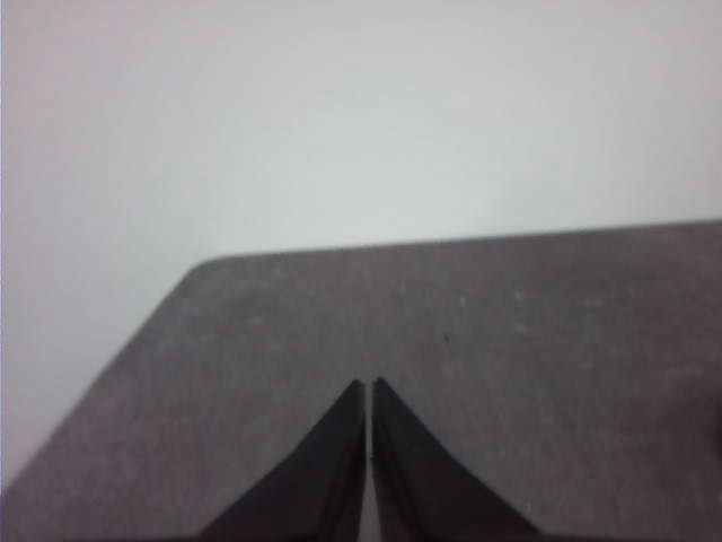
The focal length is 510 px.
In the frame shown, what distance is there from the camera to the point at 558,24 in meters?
0.658

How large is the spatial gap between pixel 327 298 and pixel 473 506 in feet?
1.847

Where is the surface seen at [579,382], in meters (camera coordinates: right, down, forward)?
(0.180, 0.095, 0.443)

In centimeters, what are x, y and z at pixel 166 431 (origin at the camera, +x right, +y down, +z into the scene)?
(-16.9, 13.4, 43.0)

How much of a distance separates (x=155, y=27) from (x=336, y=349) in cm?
47.7

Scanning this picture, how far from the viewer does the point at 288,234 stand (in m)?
0.763

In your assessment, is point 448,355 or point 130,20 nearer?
point 448,355

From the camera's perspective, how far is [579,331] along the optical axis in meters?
0.515

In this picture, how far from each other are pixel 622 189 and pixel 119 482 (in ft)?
2.324

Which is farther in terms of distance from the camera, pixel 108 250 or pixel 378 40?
pixel 108 250

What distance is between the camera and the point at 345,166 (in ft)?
2.374

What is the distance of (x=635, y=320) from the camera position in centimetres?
52.6

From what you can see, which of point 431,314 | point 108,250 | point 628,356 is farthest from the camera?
point 108,250

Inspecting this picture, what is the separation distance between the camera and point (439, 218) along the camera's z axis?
753 millimetres

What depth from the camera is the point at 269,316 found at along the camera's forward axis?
0.601 metres

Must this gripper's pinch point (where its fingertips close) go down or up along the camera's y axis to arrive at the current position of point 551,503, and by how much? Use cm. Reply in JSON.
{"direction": "down", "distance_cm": 11.9}

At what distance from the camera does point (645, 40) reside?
66.4cm

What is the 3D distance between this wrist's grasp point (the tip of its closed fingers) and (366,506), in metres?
0.252

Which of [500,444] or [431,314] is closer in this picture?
[500,444]

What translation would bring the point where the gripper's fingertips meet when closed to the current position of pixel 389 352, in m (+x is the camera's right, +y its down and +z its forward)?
(0.019, 0.051, 0.387)

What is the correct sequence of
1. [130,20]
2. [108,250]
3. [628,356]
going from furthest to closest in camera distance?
[108,250] → [130,20] → [628,356]

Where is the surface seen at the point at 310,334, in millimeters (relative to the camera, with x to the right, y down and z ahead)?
(-63, 68, 554)

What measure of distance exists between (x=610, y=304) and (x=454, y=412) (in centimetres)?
25.3

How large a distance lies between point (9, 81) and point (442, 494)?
2.704 feet

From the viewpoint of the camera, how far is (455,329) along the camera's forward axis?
540 millimetres

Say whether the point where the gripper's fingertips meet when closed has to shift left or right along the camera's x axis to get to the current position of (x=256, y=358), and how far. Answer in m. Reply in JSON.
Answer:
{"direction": "left", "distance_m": 0.115}

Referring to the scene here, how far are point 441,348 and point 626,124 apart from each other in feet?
1.440
